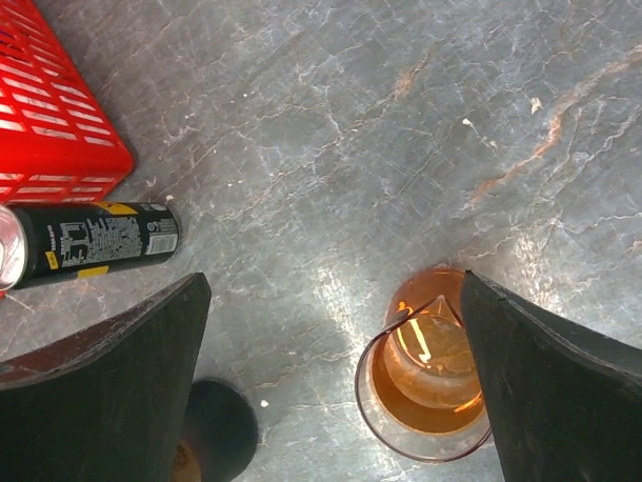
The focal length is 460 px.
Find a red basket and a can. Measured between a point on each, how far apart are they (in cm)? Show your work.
Red basket: pixel (4, 134), depth ~ 28.8 cm
Can: pixel (38, 244), depth ~ 28.0 cm
Offset across the image ~ 7.6 cm
Depth offset = 28.8 - 28.0 = 0.8 cm
Distance = sqrt(offset across the image**2 + depth offset**2) = sqrt(7.6**2 + 0.8**2) = 7.6 cm
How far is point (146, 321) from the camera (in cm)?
10.2
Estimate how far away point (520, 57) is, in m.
0.320
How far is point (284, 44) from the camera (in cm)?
37.3
